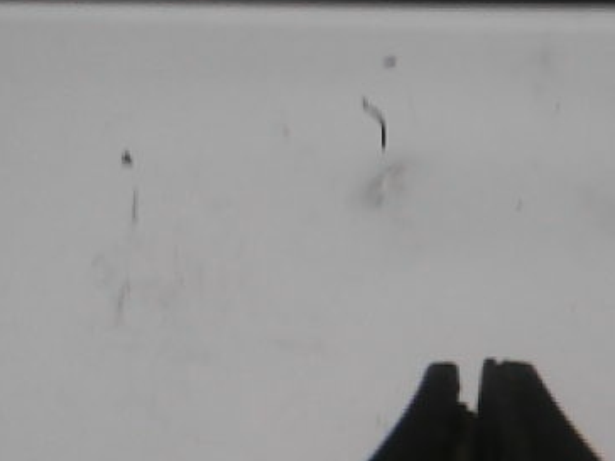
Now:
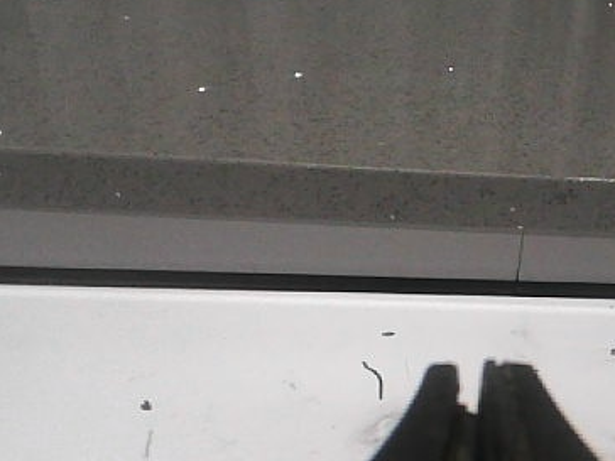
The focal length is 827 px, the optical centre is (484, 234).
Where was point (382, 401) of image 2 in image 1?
[385, 150]
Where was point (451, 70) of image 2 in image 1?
out of view
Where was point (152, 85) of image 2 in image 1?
out of view
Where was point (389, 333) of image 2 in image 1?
[390, 60]
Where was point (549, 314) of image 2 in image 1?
[574, 32]
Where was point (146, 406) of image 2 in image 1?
[127, 158]
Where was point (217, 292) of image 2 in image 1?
[189, 9]
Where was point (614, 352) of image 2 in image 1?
out of view
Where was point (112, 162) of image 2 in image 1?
out of view
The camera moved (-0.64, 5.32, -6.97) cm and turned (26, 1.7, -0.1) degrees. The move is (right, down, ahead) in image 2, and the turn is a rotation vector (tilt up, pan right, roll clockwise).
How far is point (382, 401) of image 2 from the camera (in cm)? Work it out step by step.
Match in image 1: (385, 150)
Lens distortion: small
With the camera's turn undone = (385, 150) rotated by (-26, -1.7, 0.1) degrees = (353, 539)
Shift in y = 539 - 401 = 138 px
Pixels from centre = 539 - 234 = 305 px
Depth = (focal length * move down - pixels from centre * move ahead) / shift = (827 * 5.32 - 305 * (-6.97)) / 138 = (4399.64 - (-2125.85)) / 138 = 6525.49 / 138 = 47.3 cm
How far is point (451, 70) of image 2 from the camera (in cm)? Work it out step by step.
Match in image 1: out of view, so can't triangulate
Depth ≈ 67.8 cm
